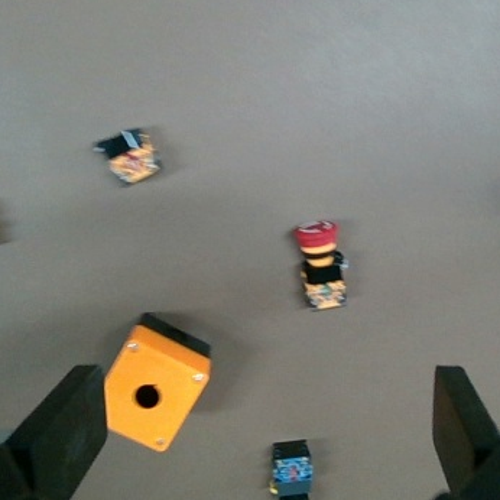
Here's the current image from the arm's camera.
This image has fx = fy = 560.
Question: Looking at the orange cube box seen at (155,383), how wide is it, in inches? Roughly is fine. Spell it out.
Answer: Three inches.

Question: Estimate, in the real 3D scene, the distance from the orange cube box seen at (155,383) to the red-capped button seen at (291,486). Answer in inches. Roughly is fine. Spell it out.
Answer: Seven inches.

